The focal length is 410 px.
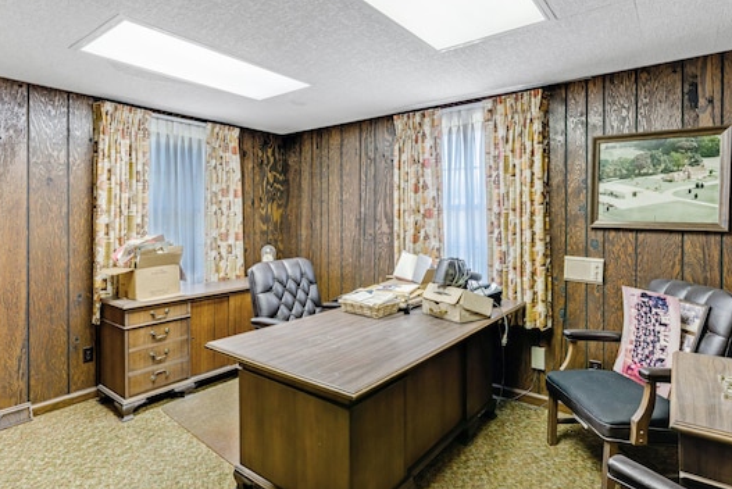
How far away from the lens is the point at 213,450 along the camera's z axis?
2.59 meters

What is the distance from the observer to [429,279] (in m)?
3.00

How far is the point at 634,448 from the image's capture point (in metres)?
2.52

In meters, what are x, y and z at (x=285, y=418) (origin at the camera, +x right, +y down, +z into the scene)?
(-0.38, 0.81, 1.91)

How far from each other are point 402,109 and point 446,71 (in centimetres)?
97

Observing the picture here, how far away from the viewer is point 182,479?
2292mm

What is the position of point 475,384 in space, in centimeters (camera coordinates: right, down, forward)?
(74, 94, 277)

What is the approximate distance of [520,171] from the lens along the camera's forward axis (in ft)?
10.1

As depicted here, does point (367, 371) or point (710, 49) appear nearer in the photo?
point (367, 371)

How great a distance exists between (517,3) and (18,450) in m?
3.83

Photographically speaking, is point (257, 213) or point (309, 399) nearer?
point (309, 399)

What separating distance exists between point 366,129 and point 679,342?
9.94 feet

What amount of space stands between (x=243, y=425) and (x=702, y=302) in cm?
257

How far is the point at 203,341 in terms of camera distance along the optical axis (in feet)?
11.6

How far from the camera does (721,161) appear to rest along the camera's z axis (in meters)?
2.43

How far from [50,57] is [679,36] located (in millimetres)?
3594

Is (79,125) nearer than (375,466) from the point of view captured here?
No

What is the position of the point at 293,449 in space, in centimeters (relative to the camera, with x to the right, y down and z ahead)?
(-33, 95, 190)

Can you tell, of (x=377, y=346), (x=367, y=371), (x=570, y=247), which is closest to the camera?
(x=367, y=371)

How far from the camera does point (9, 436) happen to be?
8.89ft

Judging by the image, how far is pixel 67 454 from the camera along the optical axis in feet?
8.25

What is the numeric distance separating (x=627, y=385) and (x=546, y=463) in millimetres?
651

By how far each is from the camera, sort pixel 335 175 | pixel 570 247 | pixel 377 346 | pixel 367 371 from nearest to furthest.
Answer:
pixel 367 371, pixel 377 346, pixel 570 247, pixel 335 175
